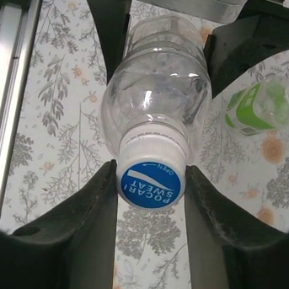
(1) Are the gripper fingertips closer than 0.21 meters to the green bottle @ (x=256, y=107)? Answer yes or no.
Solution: No
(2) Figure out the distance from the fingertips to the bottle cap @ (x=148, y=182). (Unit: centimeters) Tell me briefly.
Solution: Measured at the fingertips, my distance to the bottle cap @ (x=148, y=182) is 1.4 centimeters.
